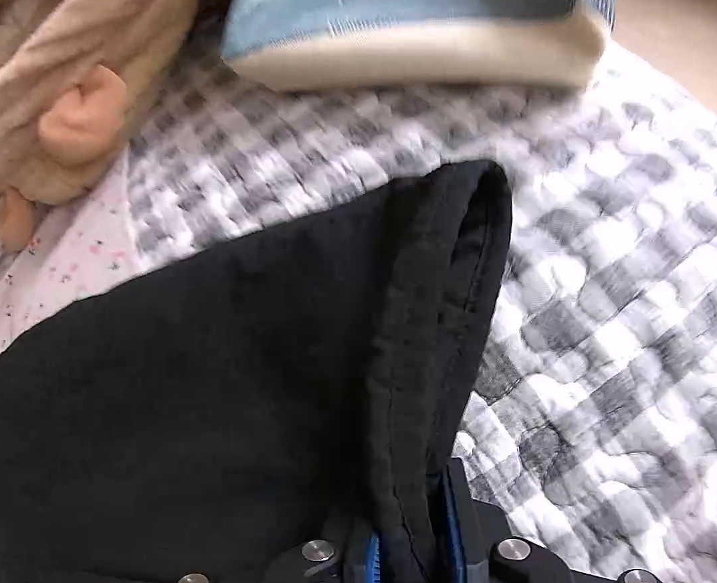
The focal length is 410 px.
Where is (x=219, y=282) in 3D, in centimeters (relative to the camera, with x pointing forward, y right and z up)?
(15.9, -5.5, 0.5)

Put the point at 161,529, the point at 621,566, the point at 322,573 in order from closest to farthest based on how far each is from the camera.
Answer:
the point at 322,573 → the point at 621,566 → the point at 161,529

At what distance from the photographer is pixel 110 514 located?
14.3 centimetres

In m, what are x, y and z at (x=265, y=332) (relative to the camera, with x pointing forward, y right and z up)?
(0.148, -0.034, -0.014)

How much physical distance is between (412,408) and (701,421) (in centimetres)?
11.2

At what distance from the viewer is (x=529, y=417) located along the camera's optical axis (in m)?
0.13

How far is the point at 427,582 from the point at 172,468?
0.366 ft

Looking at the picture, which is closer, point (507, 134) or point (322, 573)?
point (322, 573)

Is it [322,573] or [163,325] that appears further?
[163,325]

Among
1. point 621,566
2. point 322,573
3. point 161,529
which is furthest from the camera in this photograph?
point 161,529

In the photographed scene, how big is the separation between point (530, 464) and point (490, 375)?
0.04m

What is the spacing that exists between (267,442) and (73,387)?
0.379ft

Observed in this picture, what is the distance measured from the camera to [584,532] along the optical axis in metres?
0.11

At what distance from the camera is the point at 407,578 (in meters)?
0.08

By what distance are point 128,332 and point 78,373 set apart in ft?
0.13

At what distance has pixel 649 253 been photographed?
0.450 feet

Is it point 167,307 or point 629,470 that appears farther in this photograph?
point 167,307

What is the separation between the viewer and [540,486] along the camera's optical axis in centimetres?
12.2

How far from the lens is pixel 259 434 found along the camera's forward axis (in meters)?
0.14

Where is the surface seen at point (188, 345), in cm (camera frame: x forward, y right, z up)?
(15.6, -6.9, -1.9)

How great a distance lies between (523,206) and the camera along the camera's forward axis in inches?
6.39

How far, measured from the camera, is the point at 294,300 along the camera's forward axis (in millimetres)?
144

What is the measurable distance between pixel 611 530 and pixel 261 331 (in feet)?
0.48
